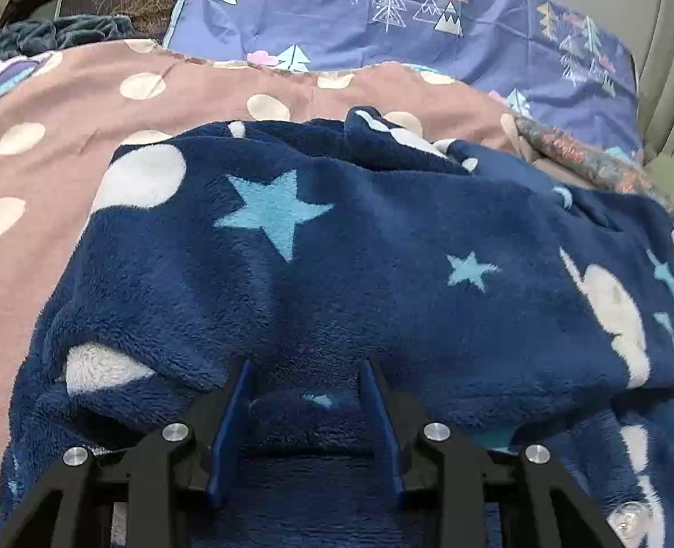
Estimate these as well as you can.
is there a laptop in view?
No, there's no laptop in view.
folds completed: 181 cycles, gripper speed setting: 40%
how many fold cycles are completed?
181 cycles
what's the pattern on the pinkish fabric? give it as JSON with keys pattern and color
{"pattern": "polka dots", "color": "cream"}
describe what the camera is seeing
Two black gripper jaws with blue inner pads are at a dark blue fleecy cloth, which lies on a pinkish dotted fabric with a blue tree-print fabric behind it.
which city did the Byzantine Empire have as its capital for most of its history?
Its capital was Constantinople, now Istanbul.
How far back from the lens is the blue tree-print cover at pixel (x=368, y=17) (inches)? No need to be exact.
~28 inches
